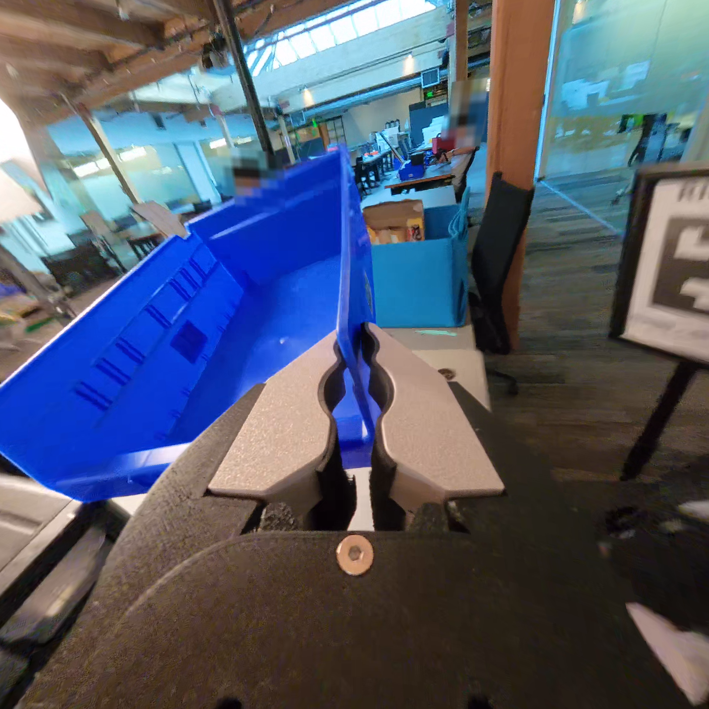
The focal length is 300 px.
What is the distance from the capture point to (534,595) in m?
0.046

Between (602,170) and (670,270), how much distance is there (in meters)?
6.168

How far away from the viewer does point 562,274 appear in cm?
245.0

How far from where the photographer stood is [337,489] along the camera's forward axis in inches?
6.76

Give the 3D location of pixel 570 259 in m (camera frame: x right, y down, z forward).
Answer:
(1.916, -0.841, 2.641)

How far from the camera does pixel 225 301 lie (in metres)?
0.345

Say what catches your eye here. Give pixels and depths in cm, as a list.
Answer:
- wooden post (514, 115): 118.5 cm
- light blue box (418, 283): 78.0 cm
- cardboard carton (395, 222): 92.2 cm
- grey table (456, 360): 54.8 cm
- black chair (495, 261): 119.7 cm
- big blue bin (161, 345): 25.9 cm

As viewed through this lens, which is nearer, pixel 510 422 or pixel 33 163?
pixel 33 163

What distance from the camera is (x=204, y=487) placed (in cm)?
6.5

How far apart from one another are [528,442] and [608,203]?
12.971 ft

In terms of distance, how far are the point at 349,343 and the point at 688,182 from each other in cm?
56.8

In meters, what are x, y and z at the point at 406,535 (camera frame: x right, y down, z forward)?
(0.009, 0.032, 0.053)

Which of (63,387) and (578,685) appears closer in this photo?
(578,685)

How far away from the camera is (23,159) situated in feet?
1.422

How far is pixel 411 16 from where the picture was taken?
499.4 cm

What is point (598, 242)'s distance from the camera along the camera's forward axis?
2813mm

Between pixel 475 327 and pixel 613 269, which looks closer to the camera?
pixel 475 327

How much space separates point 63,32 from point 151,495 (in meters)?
7.323
